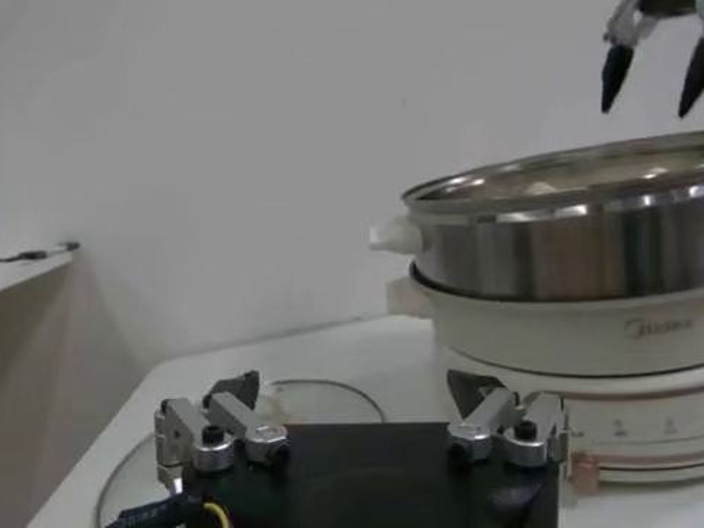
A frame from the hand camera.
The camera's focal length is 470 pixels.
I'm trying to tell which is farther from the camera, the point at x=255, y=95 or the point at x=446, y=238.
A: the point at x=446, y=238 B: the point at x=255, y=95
B
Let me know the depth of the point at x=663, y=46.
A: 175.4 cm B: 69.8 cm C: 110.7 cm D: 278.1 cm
B
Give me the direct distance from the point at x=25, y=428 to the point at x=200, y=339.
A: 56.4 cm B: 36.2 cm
B
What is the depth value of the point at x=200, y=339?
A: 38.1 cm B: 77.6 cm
B
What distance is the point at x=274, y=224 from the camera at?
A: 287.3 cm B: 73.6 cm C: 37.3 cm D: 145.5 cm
B
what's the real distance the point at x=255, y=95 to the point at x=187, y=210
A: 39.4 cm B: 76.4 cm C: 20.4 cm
C
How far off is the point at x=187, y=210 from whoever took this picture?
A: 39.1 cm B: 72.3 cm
B
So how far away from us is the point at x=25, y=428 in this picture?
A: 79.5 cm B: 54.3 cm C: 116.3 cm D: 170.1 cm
A
